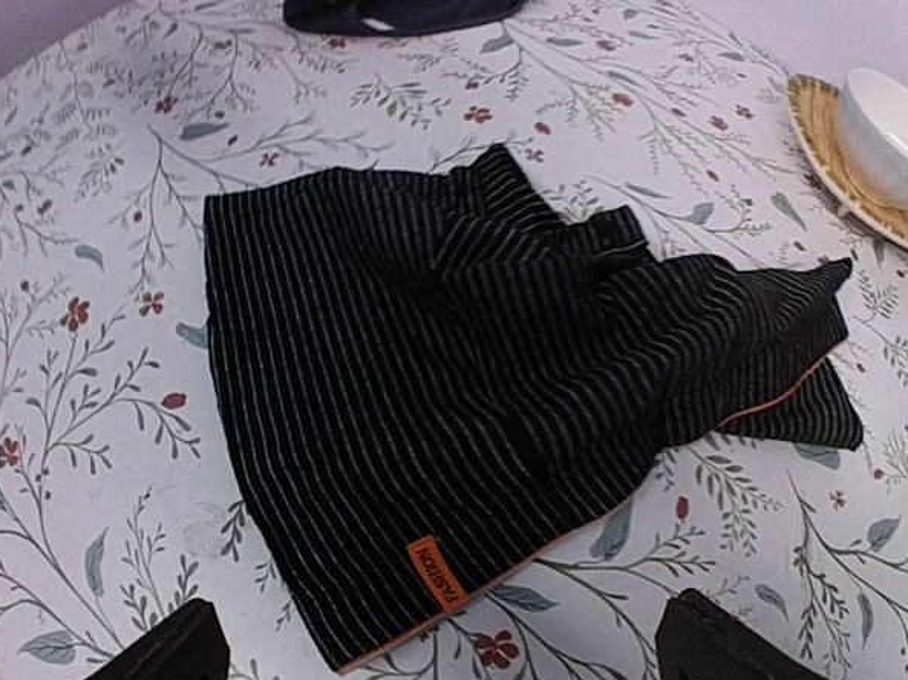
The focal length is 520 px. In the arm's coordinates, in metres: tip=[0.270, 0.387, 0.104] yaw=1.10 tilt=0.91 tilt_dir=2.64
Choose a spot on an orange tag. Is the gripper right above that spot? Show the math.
Orange tag: pixel (427, 559)
Where the gripper would land: (437, 621)
Error right in the picture ≈ -0.002 m
Error up in the picture ≈ 0.021 m
Picture right, in the arm's axes = (cos(yaw), sin(yaw)) = (cos(1.10), sin(1.10)) = (0.454, 0.891)
Picture up, in the arm's axes = (-sin(yaw), cos(yaw)) = (-0.891, 0.454)
Move = error right * picture right + error up * picture up = -0.002 * (0.454, 0.891) + 0.021 * (-0.891, 0.454) = (-0.020, 0.008) m
Target = tip + move = (0.270, 0.387) + (-0.020, 0.008) = (0.250, 0.395) m
Distance to move = sqrt((-0.020)^2 + 0.008^2) = 0.022 m
Lined up (within 0.02 m)? 0.022 >= 0.02, so no
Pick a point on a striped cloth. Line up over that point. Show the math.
Striped cloth: pixel (455, 371)
Where the gripper would land: (437, 621)
Error right in the picture ≈ 0.010 m
Error up in the picture ≈ 0.095 m
Picture right, in the arm's axes = (cos(yaw), sin(yaw)) = (cos(1.10), sin(1.10)) = (0.454, 0.891)
Picture up, in the arm's axes = (-sin(yaw), cos(yaw)) = (-0.891, 0.454)
Move = error right * picture right + error up * picture up = 0.010 * (0.454, 0.891) + 0.095 * (-0.891, 0.454) = (-0.080, 0.052) m
Target = tip + move = (0.270, 0.387) + (-0.080, 0.052) = (0.190, 0.439) m
Distance to move = sqrt((-0.080)^2 + 0.052^2) = 0.095 m
Lined up already (within 0.02 m)? 0.095 >= 0.02, so no
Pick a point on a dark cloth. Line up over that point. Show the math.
Dark cloth: pixel (343, 23)
Where the gripper would land: (437, 621)
Error right in the picture ≈ -0.057 m
Error up in the picture ≈ 0.366 m
Picture right, in the arm's axes = (cos(yaw), sin(yaw)) = (cos(1.10), sin(1.10)) = (0.454, 0.891)
Picture up, in the arm's axes = (-sin(yaw), cos(yaw)) = (-0.891, 0.454)
Move = error right * picture right + error up * picture up = -0.057 * (0.454, 0.891) + 0.366 * (-0.891, 0.454) = (-0.352, 0.115) m
Target = tip + move = (0.270, 0.387) + (-0.352, 0.115) = (-0.082, 0.502) m
Distance to move = sqrt((-0.352)^2 + 0.115^2) = 0.370 m
Lined up already (within 0.02 m)? 0.370 >= 0.02, so no
